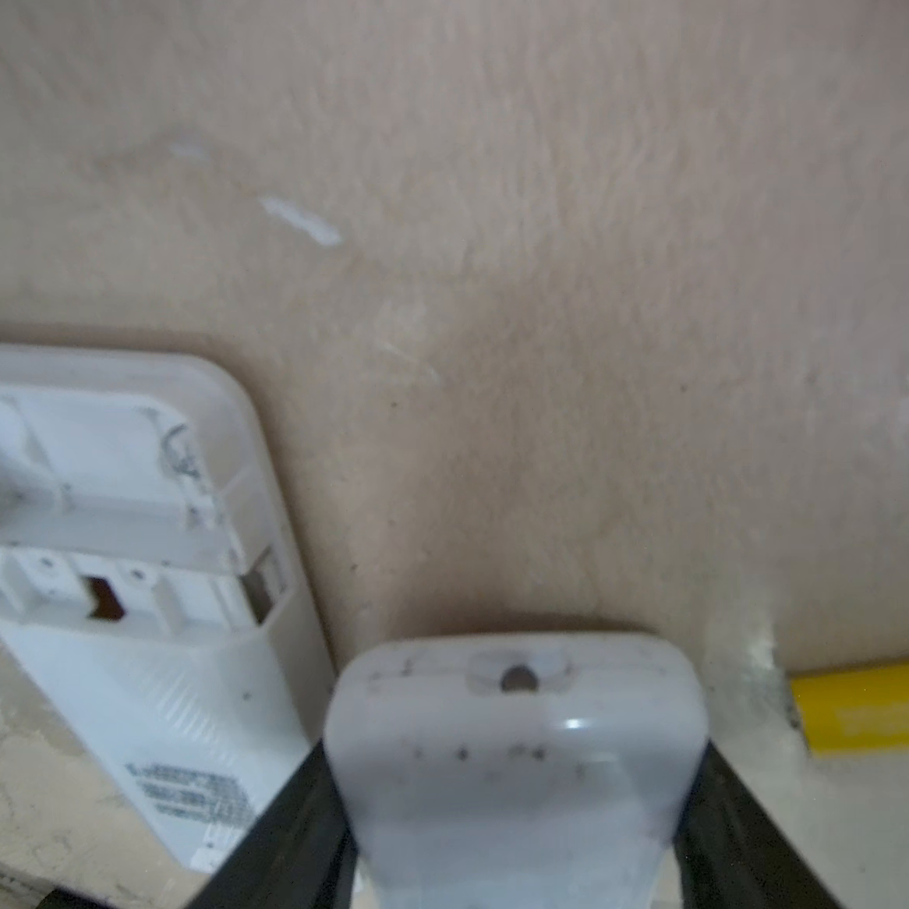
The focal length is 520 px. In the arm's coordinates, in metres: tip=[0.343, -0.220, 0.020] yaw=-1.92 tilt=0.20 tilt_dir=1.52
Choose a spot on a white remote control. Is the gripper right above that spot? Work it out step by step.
White remote control: pixel (514, 730)
Where the gripper would land: (506, 754)
Offset right in the image ≈ 0.003 m
Offset up in the image ≈ 0.029 m
Image right, in the arm's axes = (cos(yaw), sin(yaw)) = (cos(-1.92), sin(-1.92)) = (-0.342, -0.940)
Image up, in the arm's axes = (-sin(yaw), cos(yaw)) = (0.940, -0.342)
Move = offset right × image right + offset up × image up = 0.003 × (-0.342, -0.940) + 0.029 × (0.940, -0.342) = (0.026, -0.013) m
New position = tip + move = (0.343, -0.220) + (0.026, -0.013) = (0.369, -0.233) m
Length of the move = √(0.026² + (-0.013)²) = 0.029 m
Lined up (within 0.02 m)? 0.029 ≥ 0.02, so no
